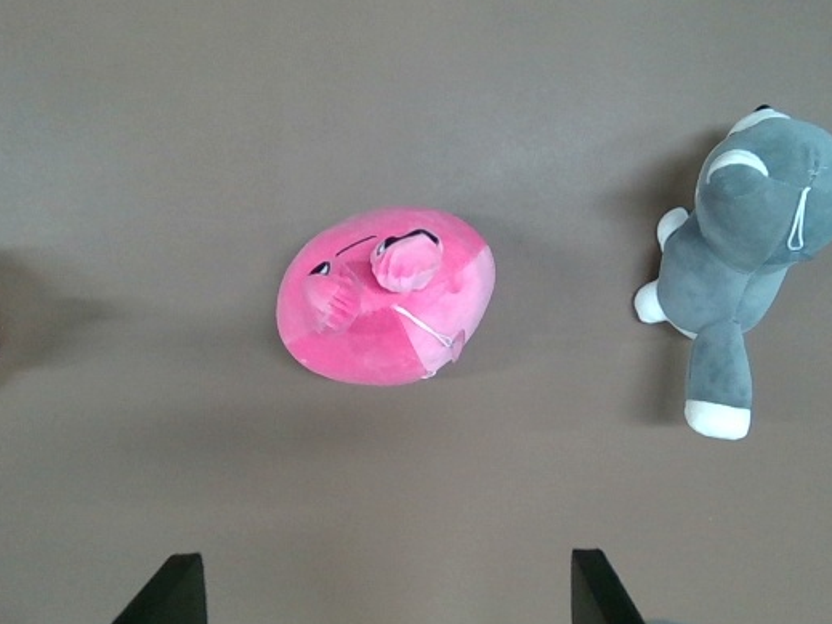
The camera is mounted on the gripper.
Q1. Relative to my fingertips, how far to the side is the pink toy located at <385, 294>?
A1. Left: 1.9cm.

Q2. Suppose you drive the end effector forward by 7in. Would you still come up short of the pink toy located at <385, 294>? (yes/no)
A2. Yes.

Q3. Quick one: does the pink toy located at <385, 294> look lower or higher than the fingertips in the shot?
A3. Higher.

